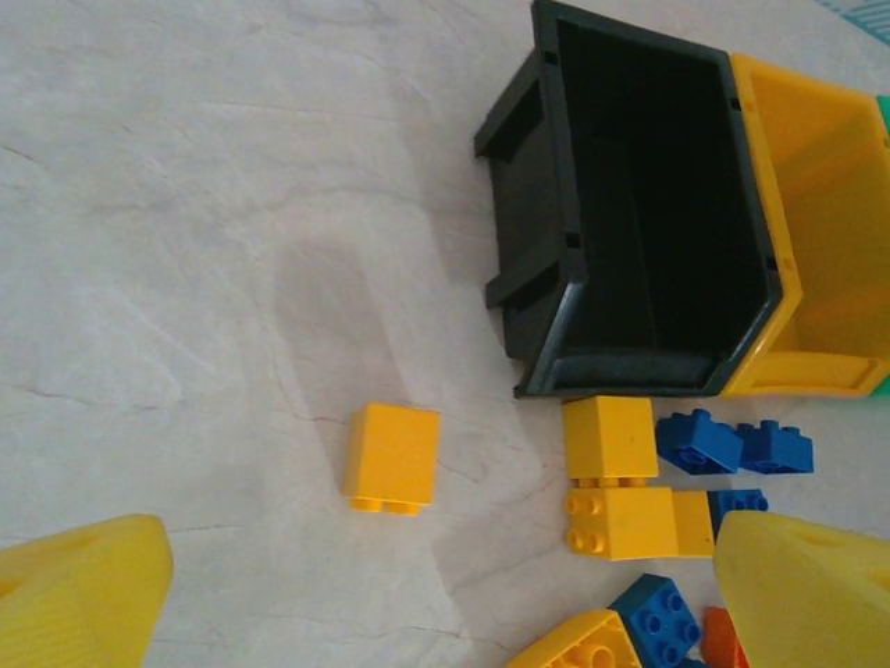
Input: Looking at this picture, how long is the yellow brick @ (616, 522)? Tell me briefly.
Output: The length of the yellow brick @ (616, 522) is about 1.9 inches.
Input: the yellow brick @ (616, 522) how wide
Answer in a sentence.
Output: A grasp on the yellow brick @ (616, 522) requires a jaw opening of about 1.2 inches.
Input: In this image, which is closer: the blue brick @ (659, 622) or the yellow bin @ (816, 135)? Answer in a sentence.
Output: Out of the blue brick @ (659, 622) and the yellow bin @ (816, 135), closest to the camera is the blue brick.
